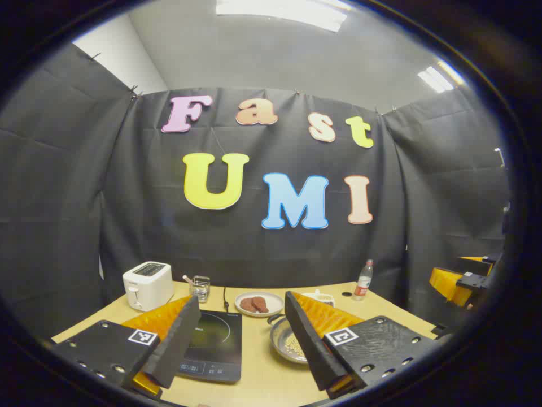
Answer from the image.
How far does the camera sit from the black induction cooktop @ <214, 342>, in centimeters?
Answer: roughly 32.9 cm
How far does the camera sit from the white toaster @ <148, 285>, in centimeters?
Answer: roughly 44.1 cm
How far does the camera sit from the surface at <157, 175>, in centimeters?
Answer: roughly 82.8 cm
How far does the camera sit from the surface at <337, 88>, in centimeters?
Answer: roughly 160.1 cm
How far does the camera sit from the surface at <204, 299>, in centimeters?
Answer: roughly 62.8 cm
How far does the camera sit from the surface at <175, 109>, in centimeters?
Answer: roughly 87.3 cm
